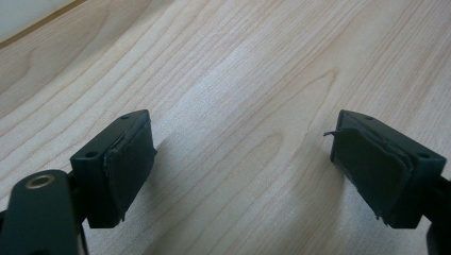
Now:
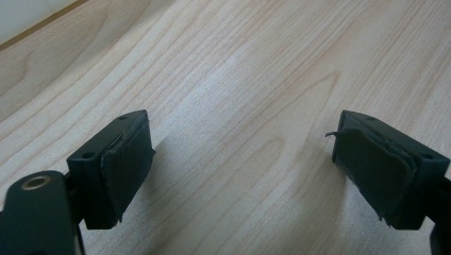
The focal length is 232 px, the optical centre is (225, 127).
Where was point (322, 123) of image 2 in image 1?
[321, 119]
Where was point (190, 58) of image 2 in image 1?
[191, 55]
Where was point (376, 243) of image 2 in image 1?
[372, 237]
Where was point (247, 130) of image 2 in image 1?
[246, 125]
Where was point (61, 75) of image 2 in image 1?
[63, 71]
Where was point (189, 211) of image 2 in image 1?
[189, 205]
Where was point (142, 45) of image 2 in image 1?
[143, 41]
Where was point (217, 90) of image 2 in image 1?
[217, 86]
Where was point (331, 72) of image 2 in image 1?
[330, 69]
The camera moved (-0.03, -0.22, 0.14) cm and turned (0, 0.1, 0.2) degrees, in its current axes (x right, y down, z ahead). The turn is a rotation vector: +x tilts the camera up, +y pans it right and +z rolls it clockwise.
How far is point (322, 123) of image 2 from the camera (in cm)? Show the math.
Match in image 1: (321, 119)
Lens distortion: small
Without the rotation = (321, 119) rotated by (0, -0.1, -0.2) degrees = (320, 119)
Shift in y = 119 - 123 = -4 px, too small to triangulate
Depth ≈ 10.8 cm
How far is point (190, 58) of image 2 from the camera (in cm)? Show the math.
Match in image 1: (191, 55)
Lens distortion: small
Without the rotation = (191, 55) rotated by (0, -0.1, -0.2) degrees = (190, 55)
Shift in y = 55 - 58 = -3 px, too small to triangulate
Depth ≈ 12.4 cm
